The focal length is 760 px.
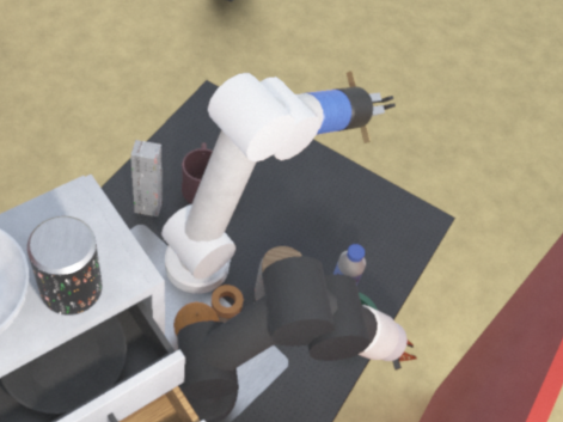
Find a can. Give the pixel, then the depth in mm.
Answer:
(66, 264), 811 mm

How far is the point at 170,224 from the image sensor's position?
134.2cm

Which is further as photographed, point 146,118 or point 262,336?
point 146,118

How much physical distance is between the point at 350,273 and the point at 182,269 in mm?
306

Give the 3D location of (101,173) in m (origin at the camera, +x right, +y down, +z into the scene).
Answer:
(-0.577, -0.118, 2.414)

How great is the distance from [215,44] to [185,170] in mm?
1390

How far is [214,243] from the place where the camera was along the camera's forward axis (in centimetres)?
131.5

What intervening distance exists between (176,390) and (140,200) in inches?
20.86

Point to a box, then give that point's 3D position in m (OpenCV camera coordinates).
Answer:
[147,177], at (-0.245, -0.061, 1.385)

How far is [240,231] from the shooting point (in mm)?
1496

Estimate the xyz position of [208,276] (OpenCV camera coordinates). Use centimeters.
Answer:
(-13.4, 12.0, 139.2)

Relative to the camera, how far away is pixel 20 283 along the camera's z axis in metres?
0.880

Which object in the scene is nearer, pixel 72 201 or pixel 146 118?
pixel 72 201

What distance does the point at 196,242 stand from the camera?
131.7cm

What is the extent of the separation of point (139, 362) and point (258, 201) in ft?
2.018

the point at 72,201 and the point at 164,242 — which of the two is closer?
the point at 72,201

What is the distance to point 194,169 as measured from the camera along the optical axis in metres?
1.530

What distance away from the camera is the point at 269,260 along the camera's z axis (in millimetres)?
1332

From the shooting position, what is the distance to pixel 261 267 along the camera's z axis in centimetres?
134.1
